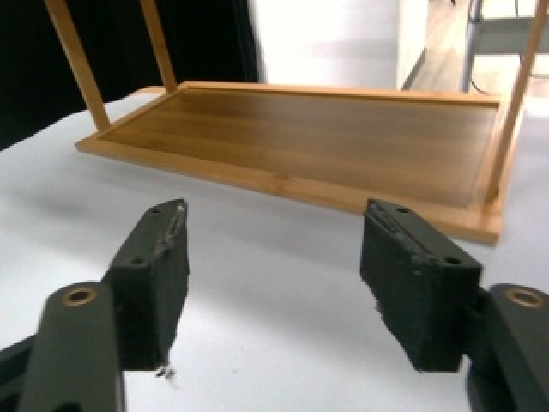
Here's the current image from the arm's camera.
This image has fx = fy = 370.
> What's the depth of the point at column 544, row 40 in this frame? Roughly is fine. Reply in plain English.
The z-distance from the camera to the point at column 544, row 40 is 1.53 m.
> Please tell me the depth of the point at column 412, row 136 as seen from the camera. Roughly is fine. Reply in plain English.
The point at column 412, row 136 has a depth from the camera of 0.37 m.
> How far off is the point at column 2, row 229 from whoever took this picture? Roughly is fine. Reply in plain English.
In camera coordinates, the point at column 2, row 229 has a depth of 0.35 m.
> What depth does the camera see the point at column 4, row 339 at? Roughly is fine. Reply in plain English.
The distance from the camera to the point at column 4, row 339 is 0.24 m.
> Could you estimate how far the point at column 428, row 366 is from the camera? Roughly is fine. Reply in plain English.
The z-distance from the camera to the point at column 428, row 366 is 0.08 m.
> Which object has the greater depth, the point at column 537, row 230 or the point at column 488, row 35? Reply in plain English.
As for the point at column 537, row 230 and the point at column 488, row 35, the farther away is the point at column 488, row 35.
